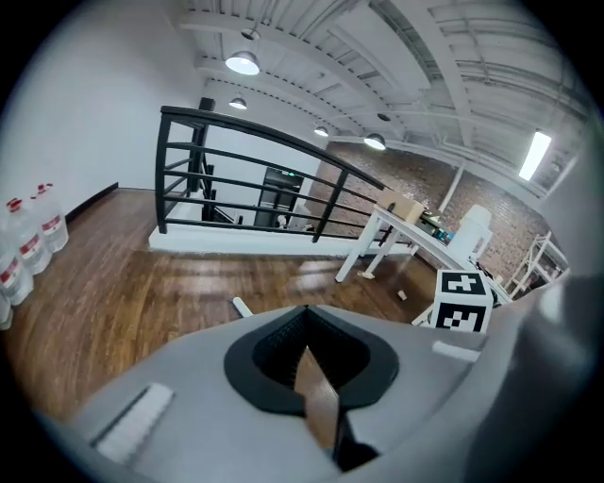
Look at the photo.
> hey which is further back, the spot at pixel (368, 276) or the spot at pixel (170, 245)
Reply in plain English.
The spot at pixel (368, 276) is the farther one.
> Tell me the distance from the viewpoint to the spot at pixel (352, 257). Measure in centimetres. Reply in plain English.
116 centimeters or so.
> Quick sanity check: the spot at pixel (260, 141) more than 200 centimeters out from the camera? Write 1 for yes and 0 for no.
1
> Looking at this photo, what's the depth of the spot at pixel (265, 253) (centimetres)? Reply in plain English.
128 centimeters, roughly.
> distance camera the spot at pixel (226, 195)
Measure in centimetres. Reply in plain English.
It's roughly 493 centimeters from the lens.
